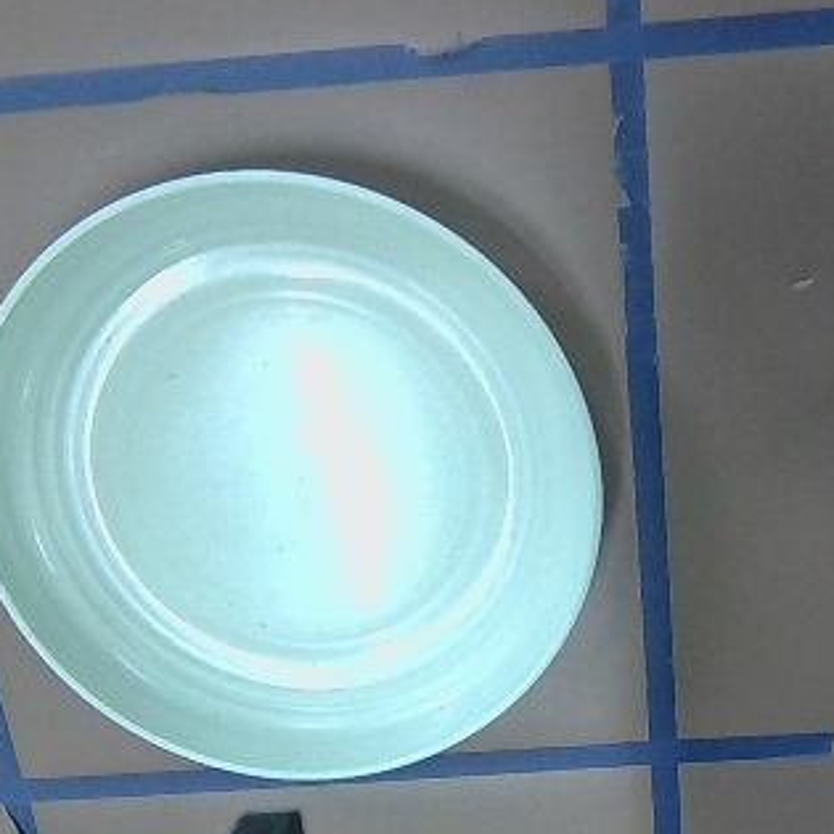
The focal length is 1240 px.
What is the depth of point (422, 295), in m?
0.373
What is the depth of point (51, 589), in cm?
40.1
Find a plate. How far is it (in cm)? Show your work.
Pixel: (281, 472)
Opposite edges: (53, 246), (510, 703)
Apparent span = sqrt((510 - 53)^2 + (703 - 246)^2) = 646 px
Physical span: about 19.6 cm
Distance from the camera = focal length * physical span / apparent span = 1240 * 19.6 / 646 = 37.6 cm
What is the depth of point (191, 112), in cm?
36.5
